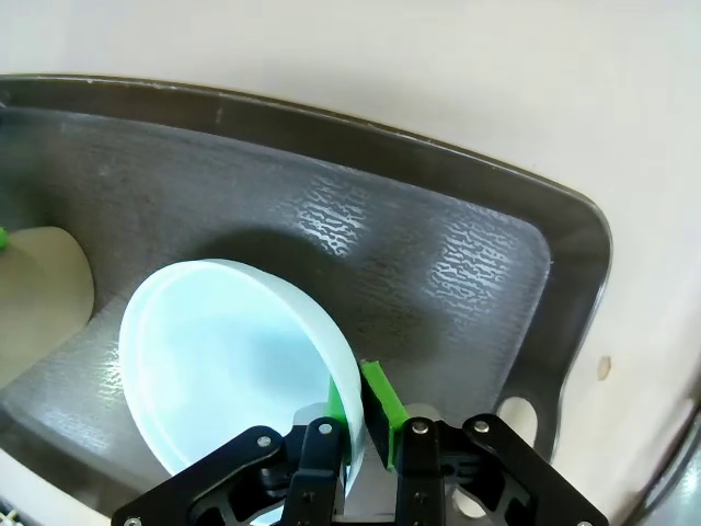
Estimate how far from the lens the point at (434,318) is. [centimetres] 18.5
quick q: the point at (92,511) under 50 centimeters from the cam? yep
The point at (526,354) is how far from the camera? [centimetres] 18.3
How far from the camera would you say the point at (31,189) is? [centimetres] 18.2
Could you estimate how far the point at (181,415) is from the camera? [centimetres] 16.5
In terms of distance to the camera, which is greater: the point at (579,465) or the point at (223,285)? point at (579,465)
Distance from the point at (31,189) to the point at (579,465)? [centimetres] 38.4
